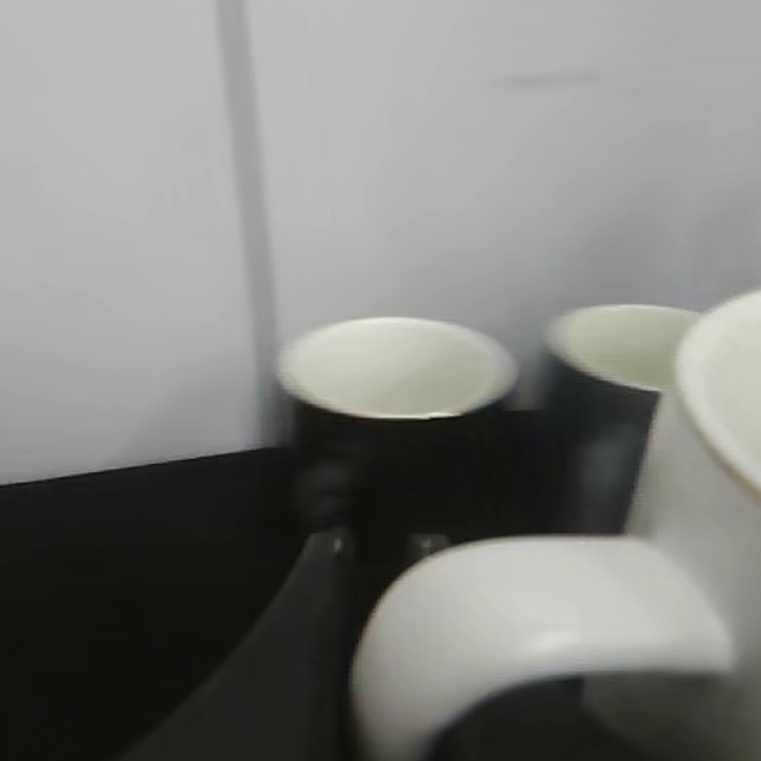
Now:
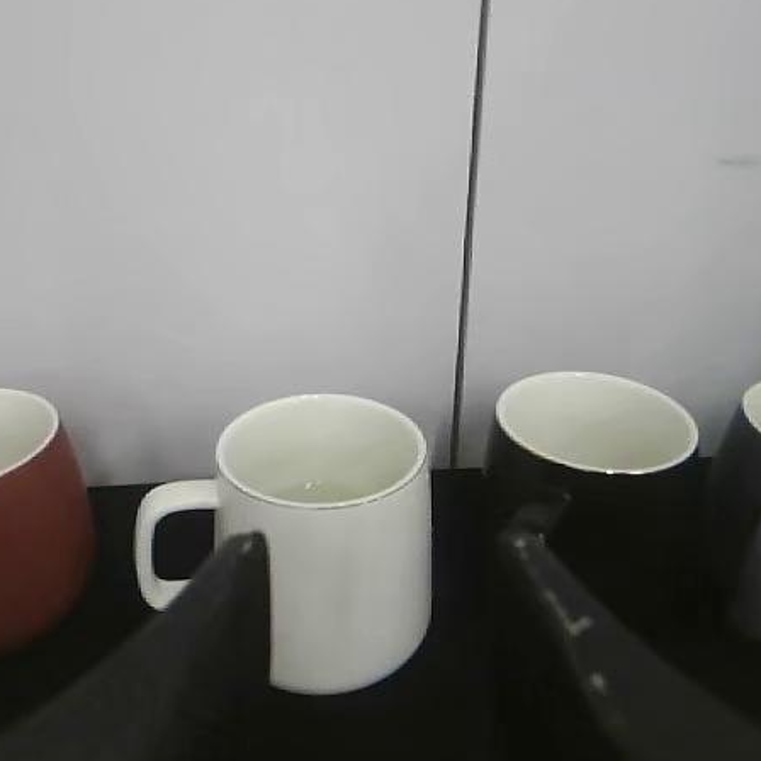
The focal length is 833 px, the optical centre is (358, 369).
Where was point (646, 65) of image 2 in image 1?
out of view
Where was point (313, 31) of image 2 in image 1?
out of view
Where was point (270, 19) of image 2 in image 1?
out of view
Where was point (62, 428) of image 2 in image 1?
out of view
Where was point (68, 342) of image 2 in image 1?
out of view
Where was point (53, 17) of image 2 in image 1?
out of view
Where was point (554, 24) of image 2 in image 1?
out of view
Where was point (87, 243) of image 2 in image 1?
out of view
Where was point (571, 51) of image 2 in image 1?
out of view
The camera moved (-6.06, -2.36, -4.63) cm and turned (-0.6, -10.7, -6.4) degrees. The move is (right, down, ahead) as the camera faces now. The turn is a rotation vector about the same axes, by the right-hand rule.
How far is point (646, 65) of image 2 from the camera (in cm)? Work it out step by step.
Match in image 1: out of view, so can't triangulate
Estimated depth ≈ 38.0 cm
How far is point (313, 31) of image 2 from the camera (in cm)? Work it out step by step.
Match in image 1: out of view, so can't triangulate
Estimated depth ≈ 36.0 cm
